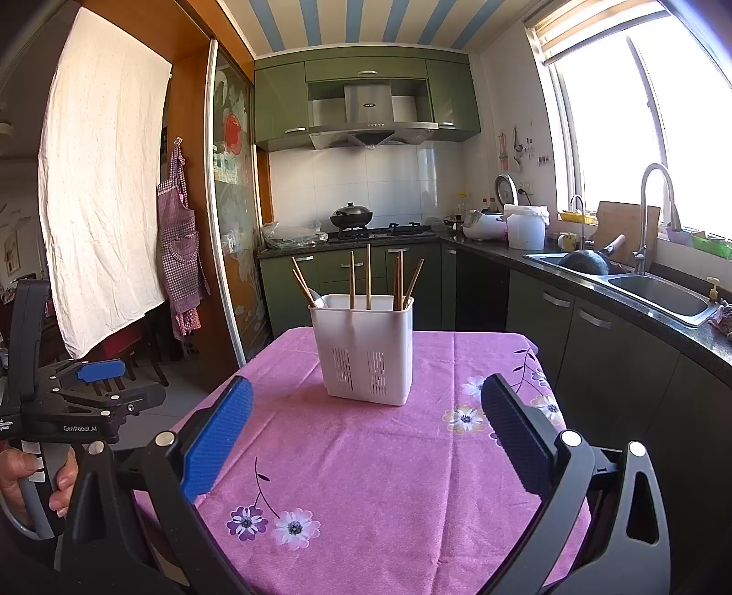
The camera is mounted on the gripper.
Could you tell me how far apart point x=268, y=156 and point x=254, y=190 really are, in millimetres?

approx. 486 millimetres

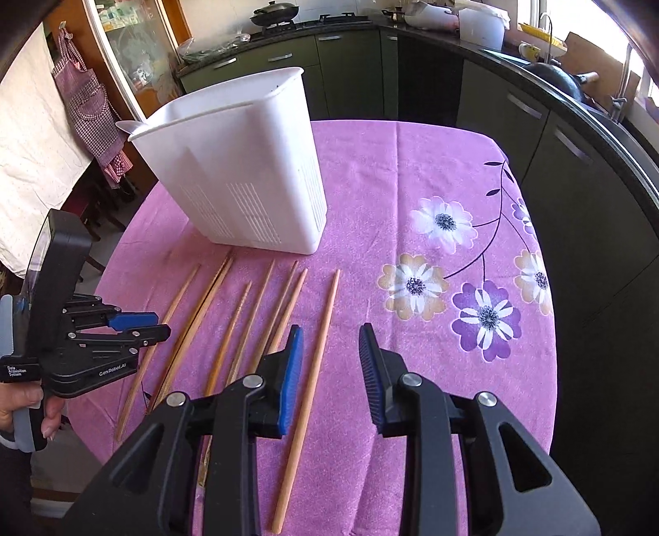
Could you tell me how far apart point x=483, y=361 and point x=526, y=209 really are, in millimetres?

approx. 203 millimetres

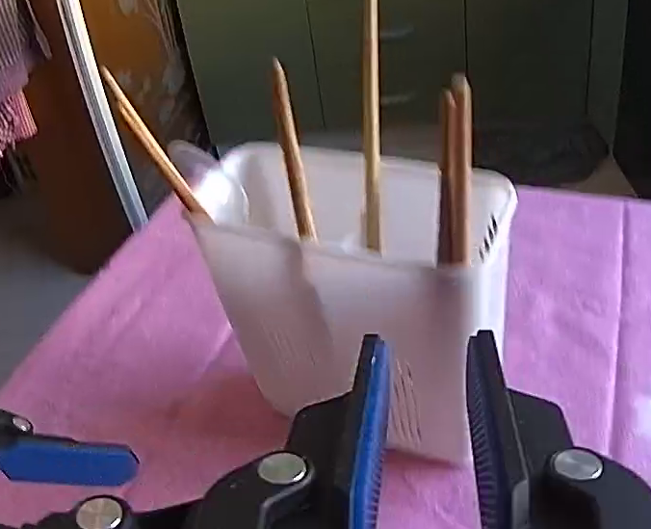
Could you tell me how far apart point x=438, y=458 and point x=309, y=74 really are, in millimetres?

approx. 1649 millimetres

